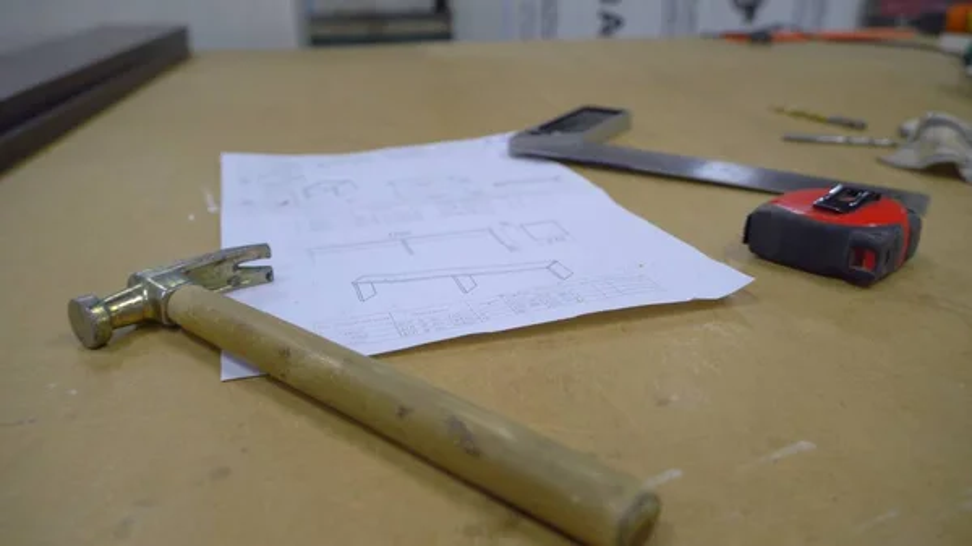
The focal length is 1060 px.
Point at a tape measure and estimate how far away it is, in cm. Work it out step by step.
Position in the image: (835, 232)
Endpoints: (744, 229), (919, 237)
Size in pixels = sqrt((919 - 744)**2 + (237 - 229)**2) = 175 px
Actual size ~ 7.7 cm
Distance = focal length * actual size / size in pixels = 1060 * 7.7 / 175 = 46.6 cm
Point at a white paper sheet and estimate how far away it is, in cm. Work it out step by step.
Position in the image: (446, 247)
Endpoints: (222, 232), (747, 281)
Size in pixels = sqrt((747 - 222)**2 + (281 - 232)**2) = 527 px
Actual size ~ 25.2 cm
Distance = focal length * actual size / size in pixels = 1060 * 25.2 / 527 = 50.7 cm
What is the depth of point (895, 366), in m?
0.412
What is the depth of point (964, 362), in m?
0.414
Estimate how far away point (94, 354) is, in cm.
42.9
